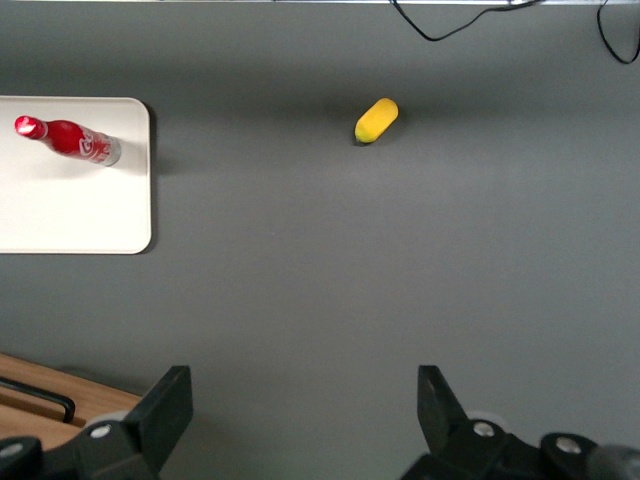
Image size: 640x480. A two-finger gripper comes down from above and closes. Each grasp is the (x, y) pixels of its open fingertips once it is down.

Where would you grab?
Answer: [[45, 151], [55, 116]]

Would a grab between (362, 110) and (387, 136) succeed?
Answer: Yes

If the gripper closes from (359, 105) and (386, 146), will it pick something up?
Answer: Yes

